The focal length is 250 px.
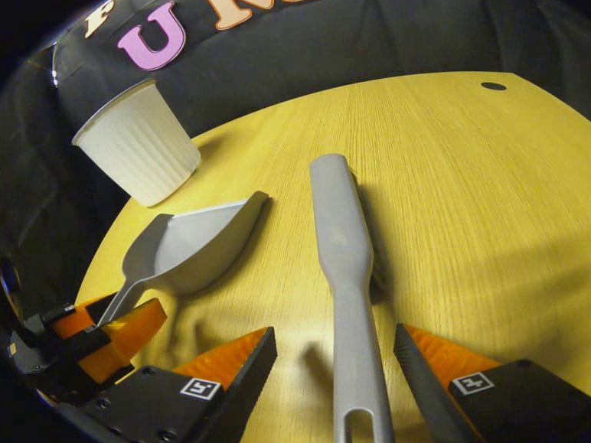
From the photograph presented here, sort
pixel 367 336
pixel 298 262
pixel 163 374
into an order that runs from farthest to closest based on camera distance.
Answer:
pixel 298 262
pixel 367 336
pixel 163 374

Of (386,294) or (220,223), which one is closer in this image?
(386,294)

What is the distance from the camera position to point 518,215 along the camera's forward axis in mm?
167

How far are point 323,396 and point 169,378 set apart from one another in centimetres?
12.5

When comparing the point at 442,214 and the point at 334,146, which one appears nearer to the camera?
the point at 442,214

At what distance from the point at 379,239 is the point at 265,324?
0.462ft

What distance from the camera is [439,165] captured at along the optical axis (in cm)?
25.5

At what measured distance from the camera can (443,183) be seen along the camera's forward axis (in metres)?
0.23

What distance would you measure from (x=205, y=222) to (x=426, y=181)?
314mm

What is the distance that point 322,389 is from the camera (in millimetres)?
146

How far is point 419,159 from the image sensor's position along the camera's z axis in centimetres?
27.6

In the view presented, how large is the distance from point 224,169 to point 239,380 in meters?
0.45

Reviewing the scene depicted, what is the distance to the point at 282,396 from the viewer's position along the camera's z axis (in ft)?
0.50

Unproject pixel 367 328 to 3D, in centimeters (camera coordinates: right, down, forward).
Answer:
(3.5, 6.2, 11.0)

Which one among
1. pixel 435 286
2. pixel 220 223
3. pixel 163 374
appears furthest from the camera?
pixel 220 223

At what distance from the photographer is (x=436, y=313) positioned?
0.499 ft

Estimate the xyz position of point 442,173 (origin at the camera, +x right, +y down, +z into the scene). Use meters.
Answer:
(0.170, -0.067, 0.246)

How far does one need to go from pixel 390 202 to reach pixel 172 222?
366 millimetres

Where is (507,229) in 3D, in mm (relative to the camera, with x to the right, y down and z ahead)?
(196, 7, 165)

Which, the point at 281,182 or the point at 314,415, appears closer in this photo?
the point at 314,415

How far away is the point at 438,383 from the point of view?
2.69 inches

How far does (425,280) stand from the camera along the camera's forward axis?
0.574 ft
